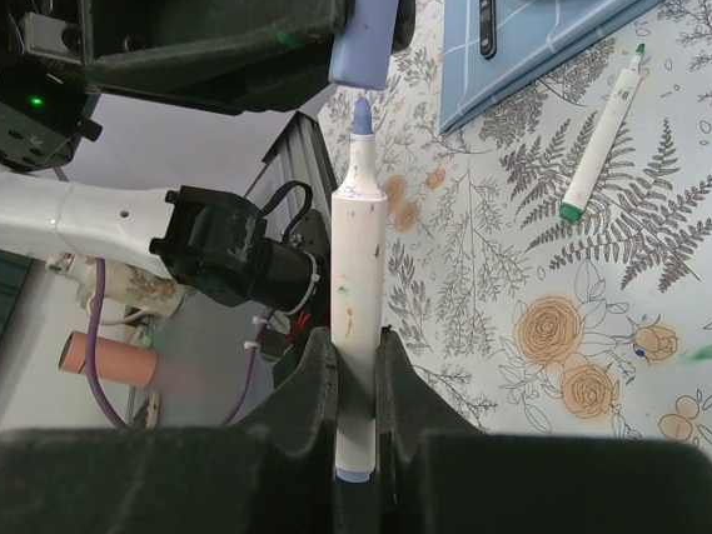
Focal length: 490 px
Report the depth value at pixel x=242, y=140. (Unit: cm)
71.0 cm.

Straight-line distance, pixel x=595, y=433 to pixel x=312, y=180? (Unit: cm)
43.6 cm.

is pixel x=483, y=250 nearer to camera compared to pixel x=312, y=180
Yes or no?
Yes.

How far does pixel x=543, y=274 lie from the point of view of this shot? (Unit: cm)
28.5 cm.

How far does pixel x=254, y=115 lie from the point of view of this shot? (Unit: cm)
69.2 cm.

